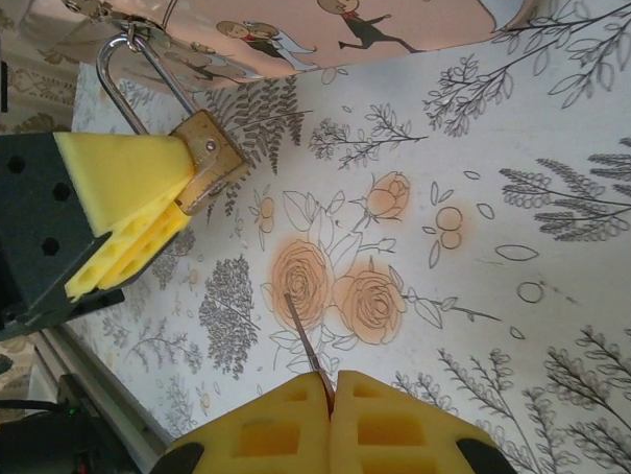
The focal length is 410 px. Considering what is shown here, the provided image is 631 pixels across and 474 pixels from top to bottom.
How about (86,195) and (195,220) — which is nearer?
(86,195)

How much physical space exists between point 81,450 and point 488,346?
0.364 metres

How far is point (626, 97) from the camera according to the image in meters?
0.095

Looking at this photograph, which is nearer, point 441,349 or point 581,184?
point 581,184

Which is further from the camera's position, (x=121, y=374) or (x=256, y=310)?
(x=121, y=374)

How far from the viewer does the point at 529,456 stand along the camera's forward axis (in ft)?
0.337

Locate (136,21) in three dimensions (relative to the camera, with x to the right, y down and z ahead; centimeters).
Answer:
(-6.4, -7.7, 14.5)

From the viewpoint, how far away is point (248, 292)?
204 millimetres

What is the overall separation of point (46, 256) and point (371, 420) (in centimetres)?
11.3

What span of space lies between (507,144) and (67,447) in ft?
1.295

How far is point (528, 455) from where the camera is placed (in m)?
0.103

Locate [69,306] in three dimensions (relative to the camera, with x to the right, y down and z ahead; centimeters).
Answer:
(-8.9, 2.5, 14.8)

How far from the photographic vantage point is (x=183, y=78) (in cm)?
20.0

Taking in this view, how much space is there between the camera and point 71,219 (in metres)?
0.126

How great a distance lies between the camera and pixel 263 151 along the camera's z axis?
20.6 centimetres

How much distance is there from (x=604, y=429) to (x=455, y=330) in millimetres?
42

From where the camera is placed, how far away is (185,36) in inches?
5.99
